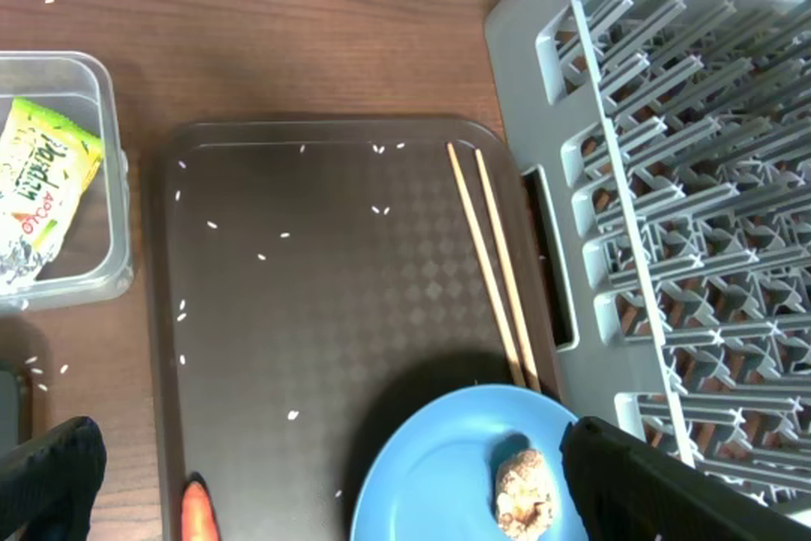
Fingertips to the chopstick located at (455, 164), what's the distance? Measure in centimetres. Round it. Tell me briefly. 35 centimetres, roughly.
